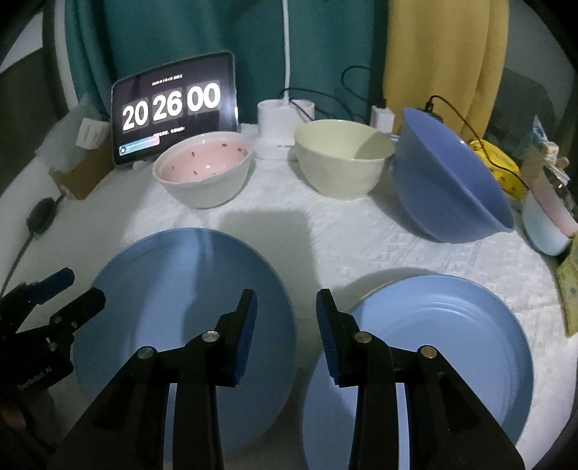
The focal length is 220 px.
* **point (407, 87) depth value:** 10.4 inches
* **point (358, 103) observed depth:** 13.9 inches
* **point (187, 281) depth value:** 7.1 inches
